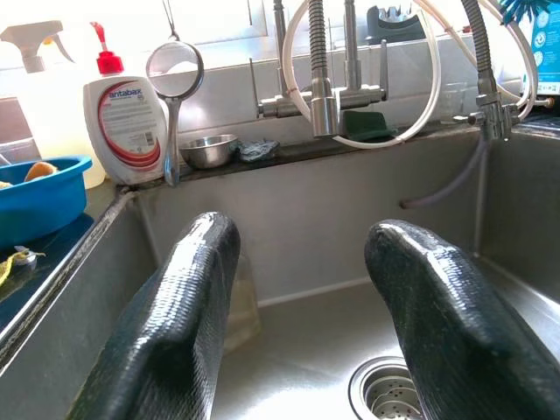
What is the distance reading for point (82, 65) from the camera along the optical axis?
0.447 metres

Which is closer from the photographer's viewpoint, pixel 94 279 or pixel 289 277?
pixel 94 279

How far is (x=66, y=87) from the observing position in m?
0.443

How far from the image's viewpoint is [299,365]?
18.47 inches

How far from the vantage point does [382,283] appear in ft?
0.307

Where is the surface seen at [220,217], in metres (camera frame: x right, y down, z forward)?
(-0.017, 0.002, 0.093)

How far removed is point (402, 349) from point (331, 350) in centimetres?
43.7

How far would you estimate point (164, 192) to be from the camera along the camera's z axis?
0.490m

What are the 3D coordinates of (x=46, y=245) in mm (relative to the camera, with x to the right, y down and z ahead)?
(-208, 33, 309)

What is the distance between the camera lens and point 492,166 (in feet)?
1.796

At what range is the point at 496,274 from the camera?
56.8 cm

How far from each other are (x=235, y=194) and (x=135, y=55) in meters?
0.234

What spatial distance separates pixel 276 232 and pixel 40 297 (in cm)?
34.7

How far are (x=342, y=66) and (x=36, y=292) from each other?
45.5 centimetres

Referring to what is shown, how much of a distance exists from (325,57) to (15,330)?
0.294 meters

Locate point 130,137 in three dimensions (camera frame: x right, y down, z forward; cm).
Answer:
(-19.7, -9.1, 45.6)

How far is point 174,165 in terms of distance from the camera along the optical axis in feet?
1.587

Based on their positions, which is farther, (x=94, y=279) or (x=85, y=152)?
(x=85, y=152)

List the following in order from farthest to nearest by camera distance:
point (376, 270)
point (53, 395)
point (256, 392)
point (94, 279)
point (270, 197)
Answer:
1. point (270, 197)
2. point (256, 392)
3. point (94, 279)
4. point (53, 395)
5. point (376, 270)

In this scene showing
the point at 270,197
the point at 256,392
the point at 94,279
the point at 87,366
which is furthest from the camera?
the point at 270,197

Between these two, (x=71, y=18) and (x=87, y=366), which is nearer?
(x=87, y=366)

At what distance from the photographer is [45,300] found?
0.233m

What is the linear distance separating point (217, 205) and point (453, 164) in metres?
0.375
